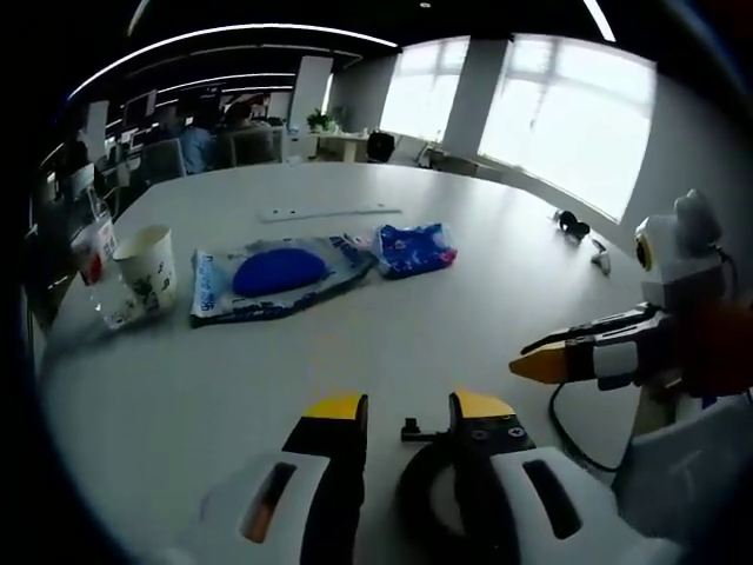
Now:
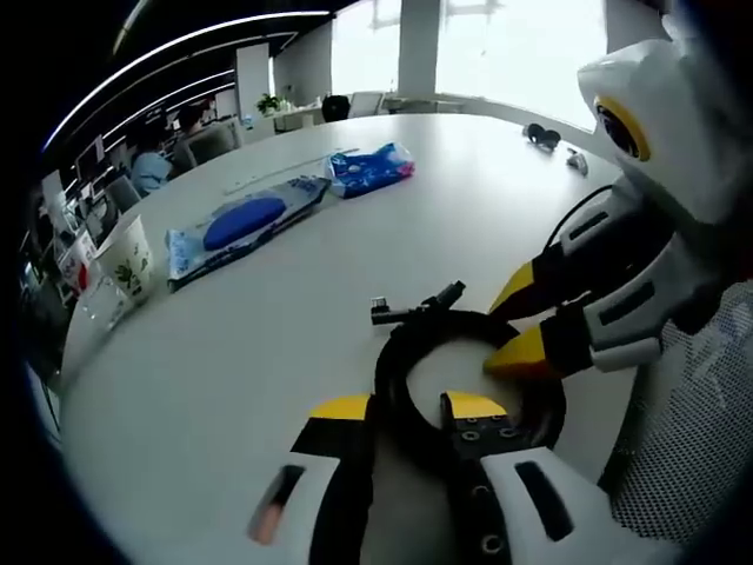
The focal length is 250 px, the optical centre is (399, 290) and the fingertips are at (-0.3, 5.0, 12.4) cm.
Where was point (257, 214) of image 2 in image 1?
[295, 270]
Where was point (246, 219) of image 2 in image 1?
[283, 272]
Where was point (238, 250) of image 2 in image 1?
[271, 309]
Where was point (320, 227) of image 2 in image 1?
[359, 306]
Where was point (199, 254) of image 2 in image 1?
[227, 295]
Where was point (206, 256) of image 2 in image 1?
[235, 301]
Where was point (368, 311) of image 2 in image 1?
[399, 429]
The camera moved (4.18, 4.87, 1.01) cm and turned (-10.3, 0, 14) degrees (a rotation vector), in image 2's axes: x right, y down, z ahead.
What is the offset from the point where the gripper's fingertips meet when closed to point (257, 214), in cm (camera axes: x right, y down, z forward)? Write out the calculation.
Match in image 1: (295, 270)
Lens distortion: too large to triangulate
Depth by eye ≈ 24.4 cm
Right of the camera ≈ -16.5 cm
Down from the camera ≈ -8.7 cm
From the fingertips = (right, down, depth) − fingertips = (-16.5, -8.7, 24.4) − (-0.3, 5.0, 12.4) = (-16.2, -13.7, 12.0) cm
Between the fingers? no
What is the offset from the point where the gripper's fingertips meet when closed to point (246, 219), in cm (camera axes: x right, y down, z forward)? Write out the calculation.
Match in image 1: (283, 272)
Lens distortion: too large to triangulate
Depth by eye ≈ 23.8 cm
Right of the camera ≈ -17.6 cm
Down from the camera ≈ -8.1 cm
From the fingertips = (right, down, depth) − fingertips = (-17.6, -8.1, 23.8) − (-0.3, 5.0, 12.4) = (-17.3, -13.1, 11.4) cm
Between the fingers? no
